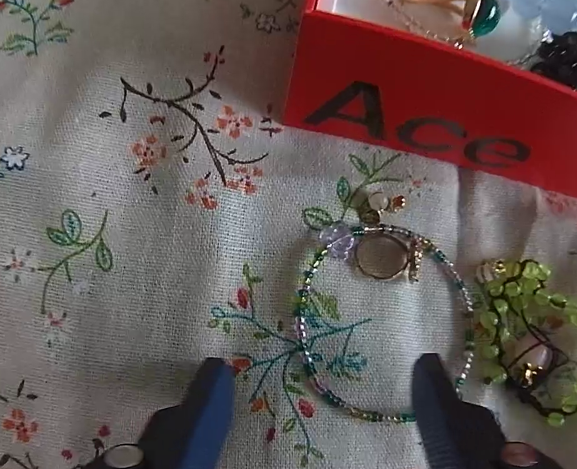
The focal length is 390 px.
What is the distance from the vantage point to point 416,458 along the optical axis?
12.2 centimetres

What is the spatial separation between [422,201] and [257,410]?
0.273 feet

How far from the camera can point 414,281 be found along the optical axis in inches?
5.37

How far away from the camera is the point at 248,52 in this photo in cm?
14.5

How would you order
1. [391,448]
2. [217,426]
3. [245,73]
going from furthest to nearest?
[245,73], [391,448], [217,426]

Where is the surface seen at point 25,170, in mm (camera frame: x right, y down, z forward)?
(-81, -20, 122)

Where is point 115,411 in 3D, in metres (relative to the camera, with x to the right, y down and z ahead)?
(-0.049, 0.049, 0.114)

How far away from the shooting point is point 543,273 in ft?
0.454

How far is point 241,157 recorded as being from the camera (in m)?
0.137

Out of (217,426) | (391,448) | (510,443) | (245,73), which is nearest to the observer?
(510,443)

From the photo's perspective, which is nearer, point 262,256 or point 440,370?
point 440,370

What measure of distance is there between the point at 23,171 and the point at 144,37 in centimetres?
5.9

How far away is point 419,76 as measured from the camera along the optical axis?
10.6 centimetres

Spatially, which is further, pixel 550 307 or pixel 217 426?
pixel 550 307

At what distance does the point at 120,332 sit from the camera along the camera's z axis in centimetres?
12.0

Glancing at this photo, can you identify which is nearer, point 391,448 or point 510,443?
point 510,443

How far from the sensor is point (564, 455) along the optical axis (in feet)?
0.407

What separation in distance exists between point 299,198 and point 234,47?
2.25 inches

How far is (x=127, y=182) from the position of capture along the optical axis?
129 millimetres

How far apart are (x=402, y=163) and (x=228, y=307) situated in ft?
0.239

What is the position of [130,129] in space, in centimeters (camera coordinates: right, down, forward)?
(-4.9, -3.2, 13.2)

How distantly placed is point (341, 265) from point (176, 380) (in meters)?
0.058

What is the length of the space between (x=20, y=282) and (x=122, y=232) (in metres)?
0.035
